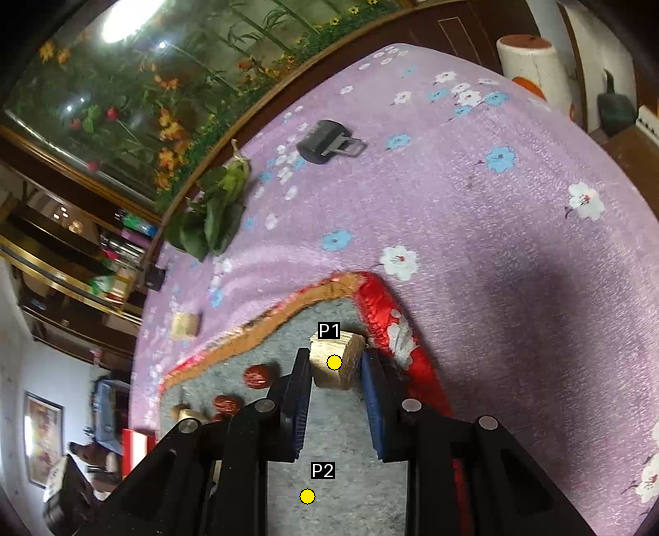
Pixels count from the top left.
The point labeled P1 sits eleven centimetres from the camera.
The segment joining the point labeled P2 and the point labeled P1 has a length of ten centimetres.
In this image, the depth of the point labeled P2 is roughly twelve centimetres.
